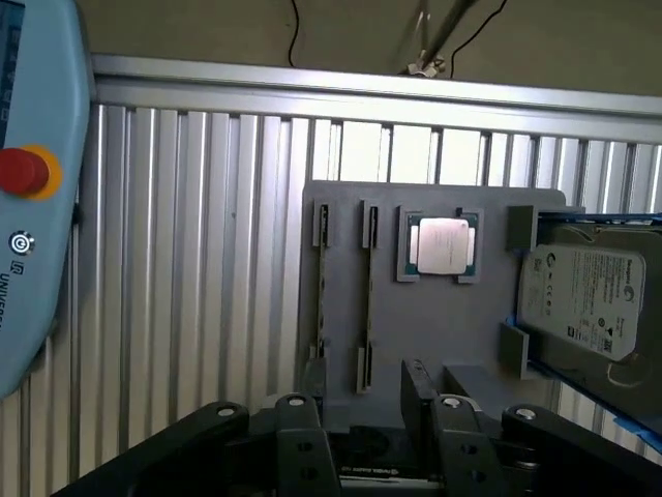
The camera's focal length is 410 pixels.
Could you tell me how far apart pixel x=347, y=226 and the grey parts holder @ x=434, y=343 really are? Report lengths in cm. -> about 11.7 cm
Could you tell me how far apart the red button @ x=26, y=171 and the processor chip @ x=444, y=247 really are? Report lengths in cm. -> about 28.7 cm
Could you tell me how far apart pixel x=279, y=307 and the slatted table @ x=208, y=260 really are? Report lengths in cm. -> about 6.8 cm
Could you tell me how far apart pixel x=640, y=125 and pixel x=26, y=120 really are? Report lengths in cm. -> about 45.6 cm
